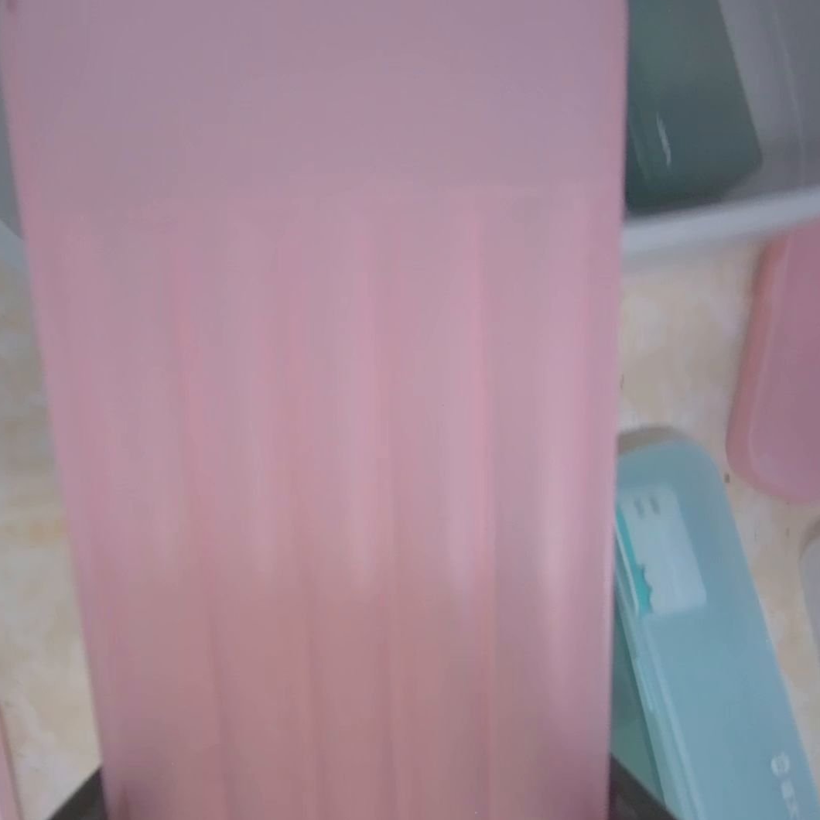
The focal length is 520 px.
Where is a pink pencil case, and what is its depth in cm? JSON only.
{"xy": [322, 377], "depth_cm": 6.0}
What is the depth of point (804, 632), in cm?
29.3
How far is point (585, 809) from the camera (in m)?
0.067
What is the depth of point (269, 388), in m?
0.059
